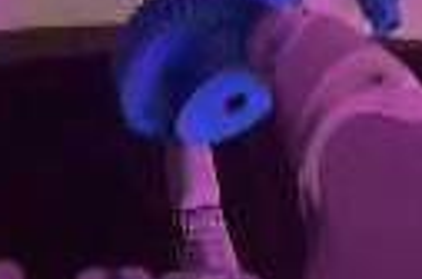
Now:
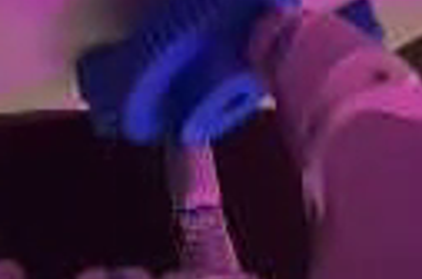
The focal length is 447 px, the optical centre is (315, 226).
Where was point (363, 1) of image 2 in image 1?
out of view
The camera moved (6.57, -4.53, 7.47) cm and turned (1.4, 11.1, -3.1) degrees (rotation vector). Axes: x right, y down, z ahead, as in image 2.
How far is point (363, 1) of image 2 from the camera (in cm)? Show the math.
Match in image 1: out of view, so can't triangulate
Depth by eye: about 16.5 cm
